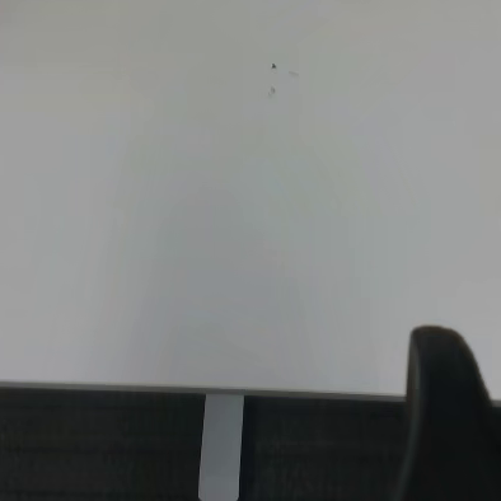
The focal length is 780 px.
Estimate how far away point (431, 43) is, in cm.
57.2
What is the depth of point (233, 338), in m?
0.48
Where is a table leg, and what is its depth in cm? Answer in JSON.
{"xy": [226, 466], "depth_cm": 127.9}
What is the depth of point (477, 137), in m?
0.54
